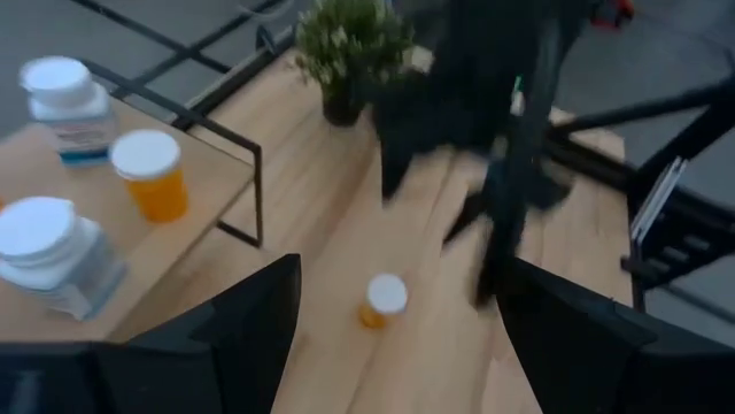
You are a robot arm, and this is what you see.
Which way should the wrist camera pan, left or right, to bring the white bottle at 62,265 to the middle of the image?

Left.

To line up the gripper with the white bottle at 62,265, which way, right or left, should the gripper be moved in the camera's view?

Left.

